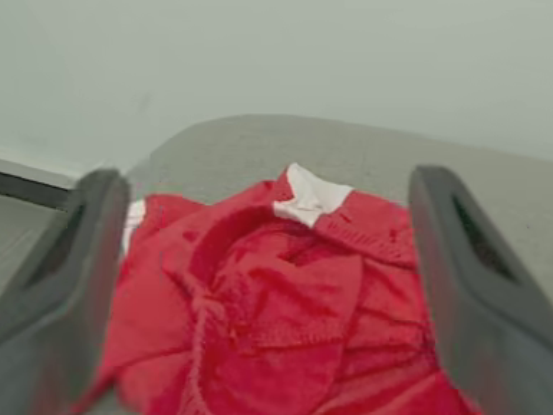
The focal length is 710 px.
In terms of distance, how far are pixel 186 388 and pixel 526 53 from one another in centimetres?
53.5

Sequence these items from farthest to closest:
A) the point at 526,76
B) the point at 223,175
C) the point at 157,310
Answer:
the point at 526,76 → the point at 223,175 → the point at 157,310

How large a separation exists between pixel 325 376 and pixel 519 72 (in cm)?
49.4

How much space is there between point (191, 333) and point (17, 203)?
0.775 m

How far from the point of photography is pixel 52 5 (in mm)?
786

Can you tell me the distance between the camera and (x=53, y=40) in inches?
32.05

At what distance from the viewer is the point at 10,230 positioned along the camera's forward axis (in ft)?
3.012

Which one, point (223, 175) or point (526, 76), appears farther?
point (526, 76)

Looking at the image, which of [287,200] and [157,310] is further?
[287,200]

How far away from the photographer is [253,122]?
0.499 metres

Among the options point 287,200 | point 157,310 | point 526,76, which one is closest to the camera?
point 157,310

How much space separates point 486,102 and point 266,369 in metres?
0.505

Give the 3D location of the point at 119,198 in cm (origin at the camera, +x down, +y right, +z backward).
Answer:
(-0.1, -2.2, -10.0)

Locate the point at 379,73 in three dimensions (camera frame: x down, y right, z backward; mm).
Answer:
(-134, 104, -712)

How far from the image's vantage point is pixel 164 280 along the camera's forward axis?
0.290m

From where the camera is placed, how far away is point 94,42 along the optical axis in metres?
0.796

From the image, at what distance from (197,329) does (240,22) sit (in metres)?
0.528

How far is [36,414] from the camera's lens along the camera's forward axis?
2.91 inches

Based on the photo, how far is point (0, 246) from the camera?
89.4cm

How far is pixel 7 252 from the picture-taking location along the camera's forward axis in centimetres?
88.2

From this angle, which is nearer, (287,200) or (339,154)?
(287,200)

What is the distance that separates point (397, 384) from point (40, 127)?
0.742m

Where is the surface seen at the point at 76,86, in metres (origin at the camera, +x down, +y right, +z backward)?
(-0.144, -0.244, -0.841)
